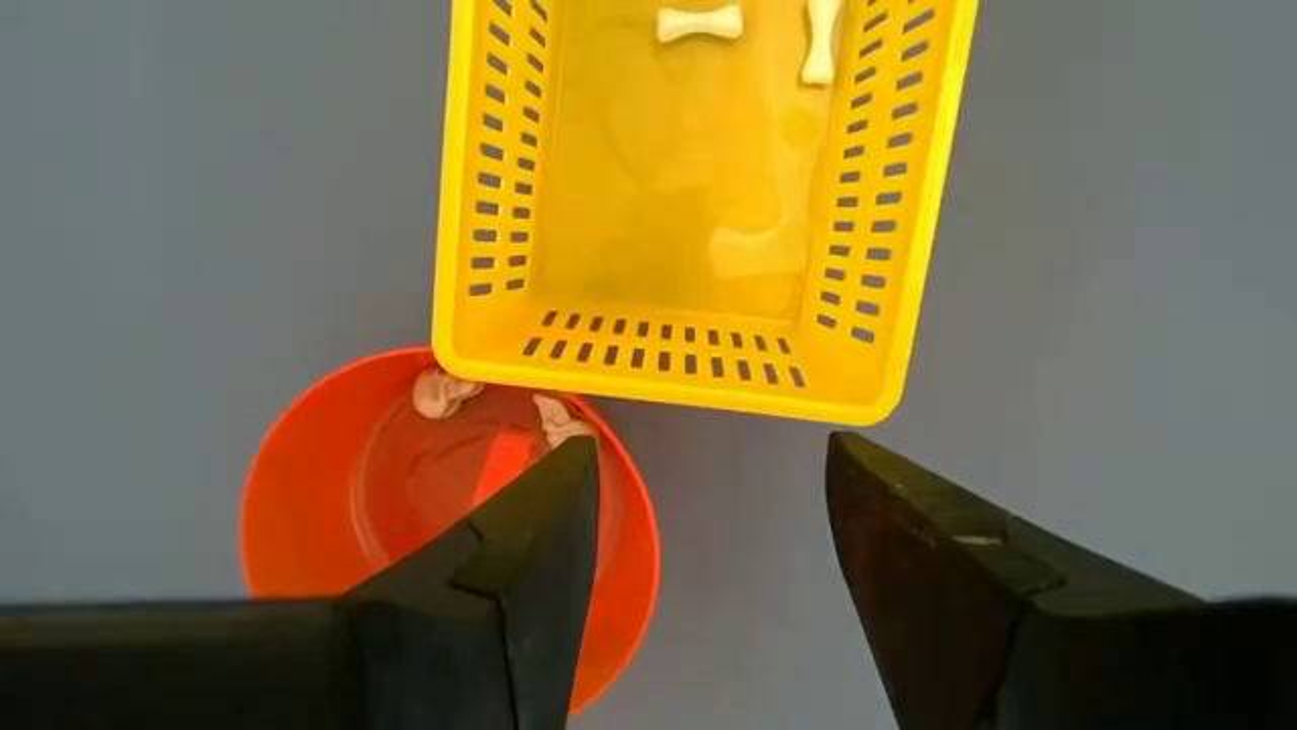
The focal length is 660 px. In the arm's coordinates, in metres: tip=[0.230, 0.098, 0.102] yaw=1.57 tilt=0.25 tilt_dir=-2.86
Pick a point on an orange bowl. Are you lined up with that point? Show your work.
Orange bowl: at (396, 497)
Going straight down, the gripper lands at: (705, 415)
Gap right in the image ≈ -0.102 m
Gap up in the image ≈ -0.042 m
Image right, in the arm's axes = (cos(yaw), sin(yaw)) = (cos(1.57), sin(1.57)) = (0.001, 1.000)
Image up, in the arm's axes = (-sin(yaw), cos(yaw)) = (-1.000, 0.001)
Move = gap right * image right + gap up * image up = -0.102 * (0.001, 1.000) + (-0.042) * (-1.000, 0.001) = (0.042, -0.102) m
Target = tip + move = (0.230, 0.098) + (0.042, -0.102) = (0.272, -0.004) m
Distance to move = sqrt(0.042^2 + (-0.102)^2) = 0.110 m
Lined up (within 0.02 m)? 0.110 >= 0.02, so no
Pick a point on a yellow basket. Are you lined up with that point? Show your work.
Yellow basket: at (698, 183)
Going straight down, the gripper lands at: (705, 415)
Gap right in the image ≈ -0.002 m
Gap up in the image ≈ 0.061 m
Image right, in the arm's axes = (cos(yaw), sin(yaw)) = (cos(1.57), sin(1.57)) = (0.001, 1.000)
Image up, in the arm's axes = (-sin(yaw), cos(yaw)) = (-1.000, 0.001)
Move = gap right * image right + gap up * image up = -0.002 * (0.001, 1.000) + 0.061 * (-1.000, 0.001) = (-0.061, -0.002) m
Target = tip + move = (0.230, 0.098) + (-0.061, -0.002) = (0.169, 0.096) m
Distance to move = sqrt((-0.061)^2 + (-0.002)^2) = 0.061 m
Lined up (within 0.02 m)? 0.061 >= 0.02, so no
